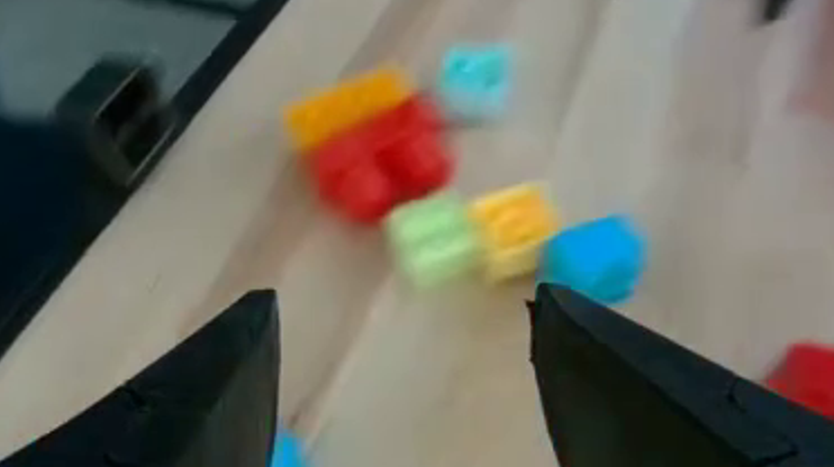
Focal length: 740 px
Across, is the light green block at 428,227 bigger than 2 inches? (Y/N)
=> N.
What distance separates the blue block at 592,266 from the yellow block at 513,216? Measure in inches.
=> 1.7
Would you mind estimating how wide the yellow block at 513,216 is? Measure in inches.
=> 1.3
